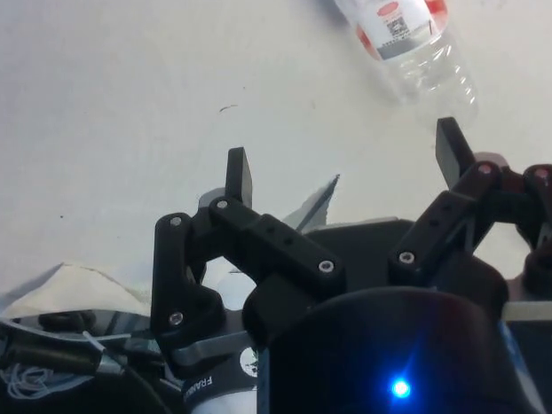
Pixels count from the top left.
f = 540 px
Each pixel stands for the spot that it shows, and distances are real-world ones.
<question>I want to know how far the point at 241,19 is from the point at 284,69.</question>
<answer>roughly 59 millimetres</answer>
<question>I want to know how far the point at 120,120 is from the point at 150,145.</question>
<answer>roughly 39 millimetres</answer>
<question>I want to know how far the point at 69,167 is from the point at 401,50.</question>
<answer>roughly 309 millimetres</answer>
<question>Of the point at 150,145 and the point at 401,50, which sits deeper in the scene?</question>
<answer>the point at 150,145</answer>
